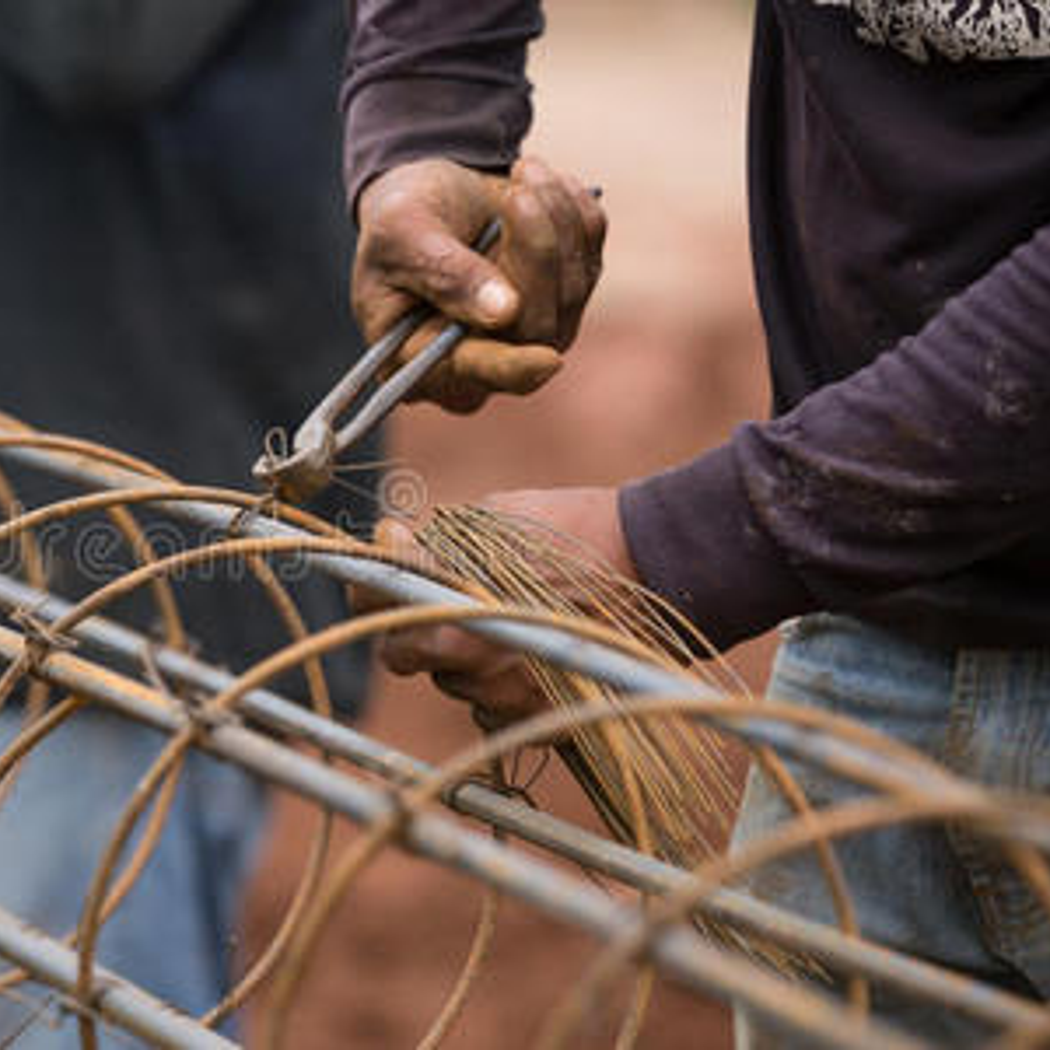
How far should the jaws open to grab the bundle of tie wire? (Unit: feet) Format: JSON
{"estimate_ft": 0.2}

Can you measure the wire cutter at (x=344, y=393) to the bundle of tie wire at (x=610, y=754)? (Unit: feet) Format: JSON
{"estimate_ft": 0.6}

